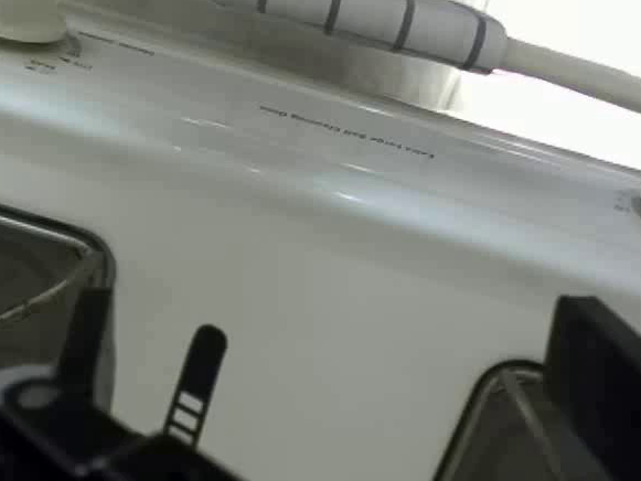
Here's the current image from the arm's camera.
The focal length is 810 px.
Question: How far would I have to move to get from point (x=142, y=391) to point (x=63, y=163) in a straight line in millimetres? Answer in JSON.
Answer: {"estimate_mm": 117}

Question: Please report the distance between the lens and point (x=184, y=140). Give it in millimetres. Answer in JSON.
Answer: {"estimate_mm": 344}

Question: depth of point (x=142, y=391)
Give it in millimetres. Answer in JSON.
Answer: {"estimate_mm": 380}

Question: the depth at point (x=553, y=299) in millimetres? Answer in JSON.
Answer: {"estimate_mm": 361}

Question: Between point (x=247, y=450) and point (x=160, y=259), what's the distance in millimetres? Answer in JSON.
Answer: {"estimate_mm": 107}

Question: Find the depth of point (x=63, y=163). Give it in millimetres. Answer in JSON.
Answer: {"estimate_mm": 337}

